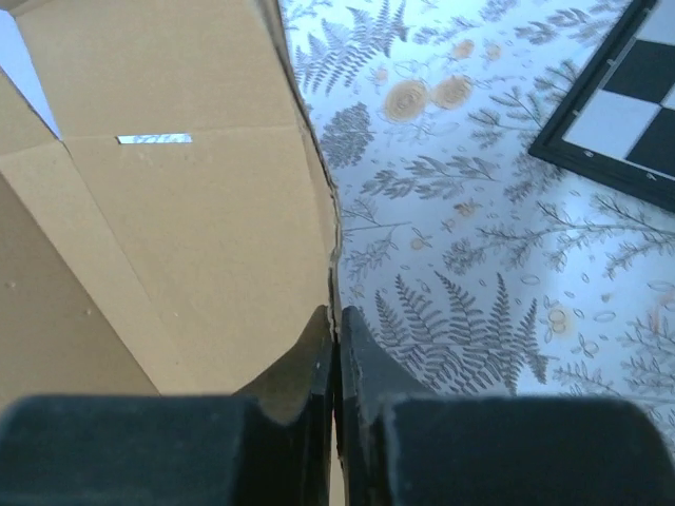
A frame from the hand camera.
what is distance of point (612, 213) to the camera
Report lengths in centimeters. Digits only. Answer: 26.4
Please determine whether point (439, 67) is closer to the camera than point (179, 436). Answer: no
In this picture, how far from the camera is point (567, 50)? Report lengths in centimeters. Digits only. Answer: 31.0
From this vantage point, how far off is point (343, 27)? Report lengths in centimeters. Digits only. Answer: 44.9
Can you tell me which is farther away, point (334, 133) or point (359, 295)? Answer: point (334, 133)
